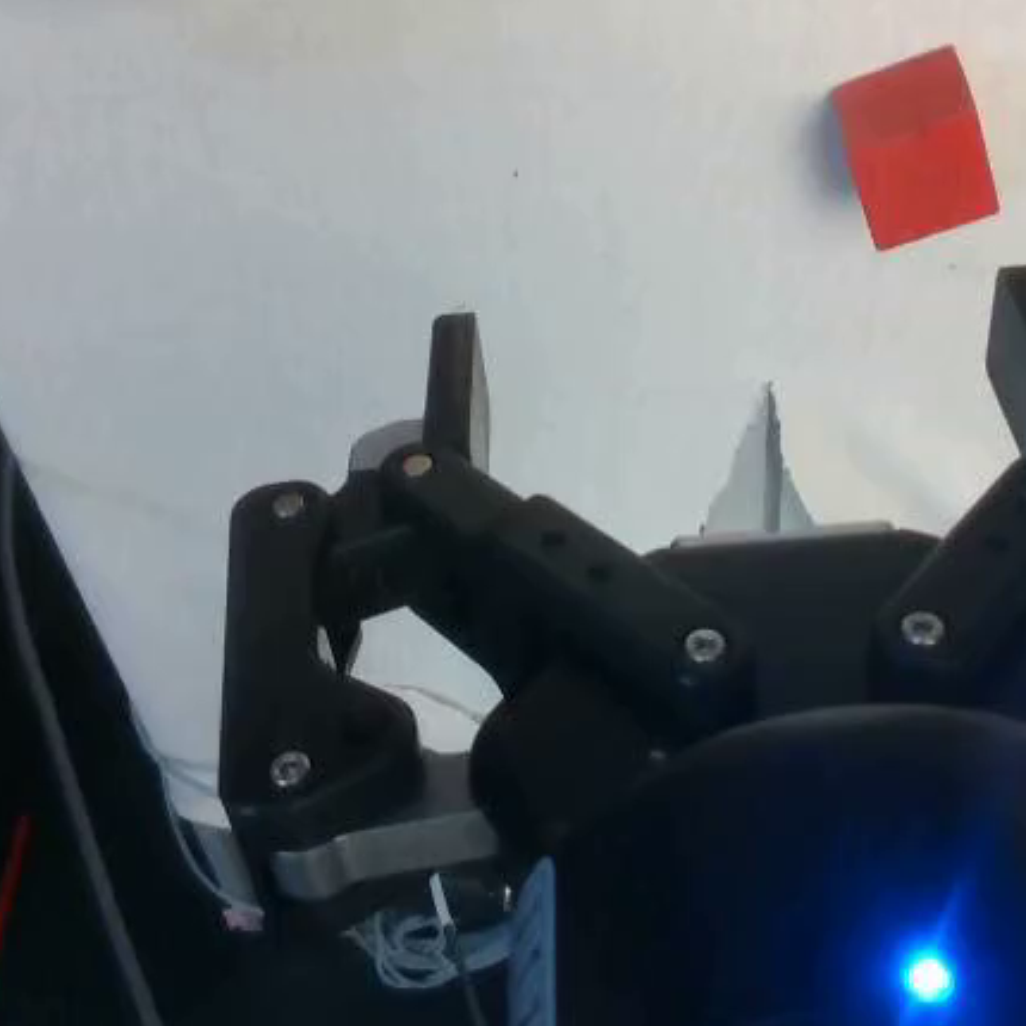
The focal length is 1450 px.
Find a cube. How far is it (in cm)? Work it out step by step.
Position in the image: (915, 144)
Opposite edges: (889, 67), (942, 231)
Apparent span = sqrt((942 - 889)^2 + (231 - 67)^2) = 172 px
Physical span: about 6.7 cm
Distance from the camera = focal length * physical span / apparent span = 1450 * 6.7 / 172 = 56.5 cm
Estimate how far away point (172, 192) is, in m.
0.62
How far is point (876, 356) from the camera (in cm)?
68.3
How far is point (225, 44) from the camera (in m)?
0.57
